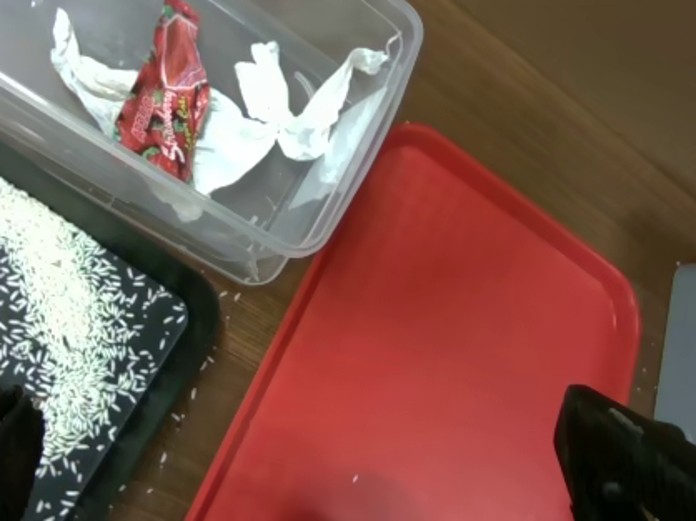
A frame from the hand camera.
Is 8.5 centimeters more than the distance from the fingertips to the tub at pixel 332,207? Return a boolean. -> false
What distance along the pointing axis separates the jaws from the black tray at pixel 140,322 in centimetres? -> 19.7 centimeters
Which way should I jog the tool to line it up with the black tray at pixel 140,322, left or right? -> left
